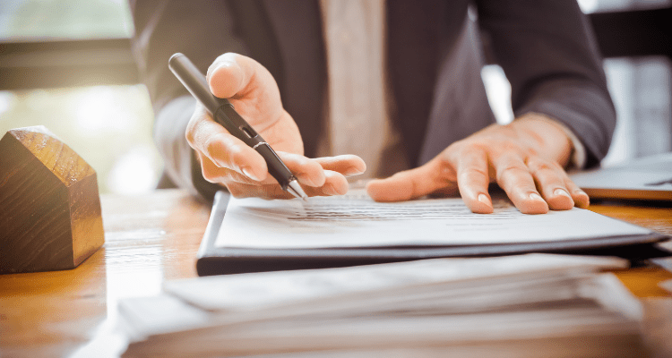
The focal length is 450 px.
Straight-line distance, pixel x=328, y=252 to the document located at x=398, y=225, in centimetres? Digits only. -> 5.9
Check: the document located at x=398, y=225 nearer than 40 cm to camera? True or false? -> true
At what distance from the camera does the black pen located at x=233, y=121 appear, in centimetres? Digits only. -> 29.0
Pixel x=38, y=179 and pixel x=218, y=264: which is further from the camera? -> pixel x=38, y=179
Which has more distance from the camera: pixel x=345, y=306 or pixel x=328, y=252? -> pixel x=328, y=252
